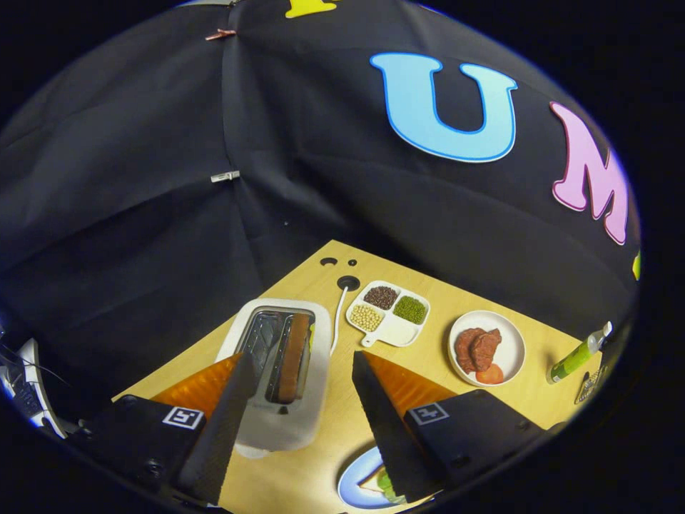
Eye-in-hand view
Taking depth into account, what's the distance between pixel column 439, row 255 and pixel column 131, row 204? Answer: About 86.9 centimetres.
Looking at this photo, is the white divided tray at column 394, row 334 or the white toaster at column 285, row 422 farther from where the picture was taken? Answer: I'd go with the white divided tray.
Pixel column 315, row 218 nearer to the lens than pixel column 344, row 179? Answer: Nope.
Give me the depth of pixel column 359, row 404. Answer: I'd estimate 30.6 centimetres.
how far between the white divided tray at column 394, row 334 and the white toaster at column 285, row 422 Answer: Around 30.2 centimetres.
What's the distance from my viewpoint to pixel column 365, row 152? Answer: 54.2 centimetres from the camera.
